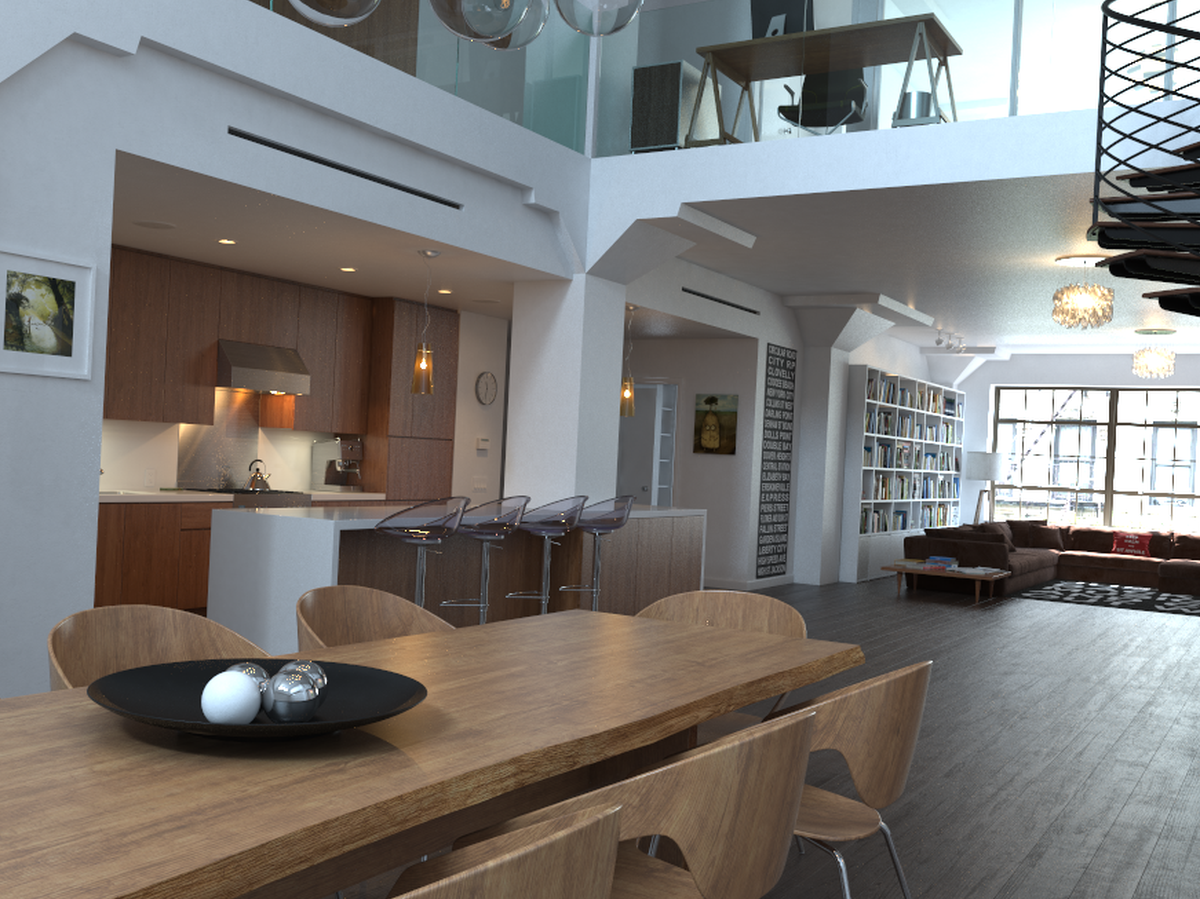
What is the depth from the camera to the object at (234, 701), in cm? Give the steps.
Opposite edges: (201, 697), (260, 697)
Actual size parallel to the image plane ≈ 10.3 cm
Size in the image = 260 − 201 = 59 px
Focal length ≈ 1220 px
Distance = focal length × actual size ÷ size in the image = 1220 × 10.3 ÷ 59 = 213.0 cm
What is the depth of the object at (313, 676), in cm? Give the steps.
Opposite edges: (276, 677), (327, 678)
Actual size parallel to the image plane ≈ 9.3 cm
Size in the image = √((327 − 276)² + (678 − 677)²) = 51 px
Distance = focal length × actual size ÷ size in the image = 1220 × 9.3 ÷ 51 = 222.5 cm
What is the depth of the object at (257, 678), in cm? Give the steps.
Opposite edges: (227, 667), (261, 707)
Actual size parallel to the image plane ≈ 9.4 cm
Size in the image = √((261 − 227)² + (707 − 667)²) = 52 px
Distance = focal length × actual size ÷ size in the image = 1220 × 9.4 ÷ 52 = 220.5 cm
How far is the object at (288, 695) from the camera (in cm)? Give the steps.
Opposite edges: (261, 695), (322, 695)
Actual size parallel to the image plane ≈ 10.7 cm
Size in the image = 322 − 261 = 61 px
Distance = focal length × actual size ÷ size in the image = 1220 × 10.7 ÷ 61 = 214.0 cm
